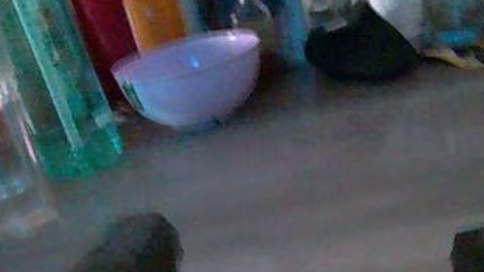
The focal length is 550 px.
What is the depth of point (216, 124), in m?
0.463
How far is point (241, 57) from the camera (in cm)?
44.0
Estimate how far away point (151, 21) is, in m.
0.521
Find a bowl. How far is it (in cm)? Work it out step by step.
Location: (188, 85)
Opposite edges: (131, 101), (258, 62)
Size in the image = sqrt((258 - 131)^2 + (101 - 62)^2) = 133 px
True size: about 10.9 cm
Distance = focal length * true size / size in the image = 550 * 10.9 / 133 = 45.1 cm
